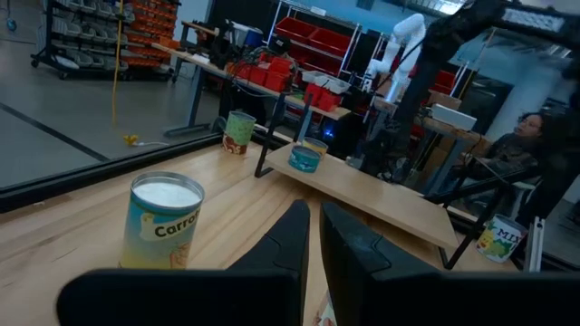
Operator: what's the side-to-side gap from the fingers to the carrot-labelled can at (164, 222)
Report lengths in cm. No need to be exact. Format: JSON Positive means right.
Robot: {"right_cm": -12}
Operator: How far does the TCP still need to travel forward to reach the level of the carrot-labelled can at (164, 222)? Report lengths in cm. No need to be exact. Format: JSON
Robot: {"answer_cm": 13}
